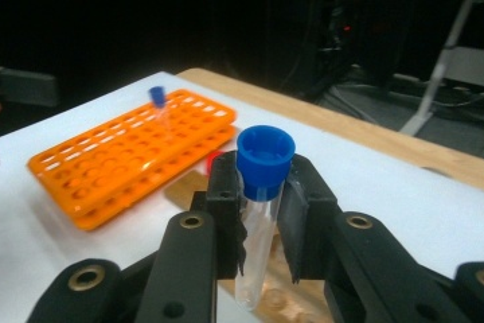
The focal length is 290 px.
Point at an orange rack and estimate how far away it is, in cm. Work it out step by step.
Location: (108, 166)
Opposite edges: (53, 197), (229, 109)
Apparent size = √((229 − 53)² + (197 − 109)²) = 197 px
Physical size ≈ 23.7 cm
Depth = focal length × physical size ÷ apparent size = 290 × 23.7 ÷ 197 = 34.9 cm
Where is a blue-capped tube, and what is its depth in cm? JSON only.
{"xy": [266, 144], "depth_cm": 7.7}
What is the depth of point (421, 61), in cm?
186.2
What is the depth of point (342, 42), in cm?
184.8
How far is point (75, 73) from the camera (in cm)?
110.3
